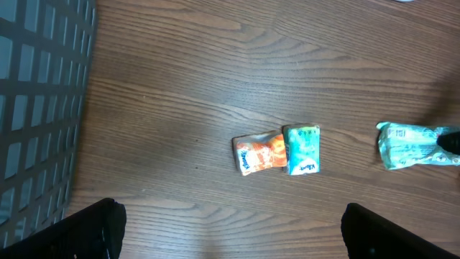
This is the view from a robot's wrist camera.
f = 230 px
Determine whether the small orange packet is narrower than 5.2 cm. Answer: No
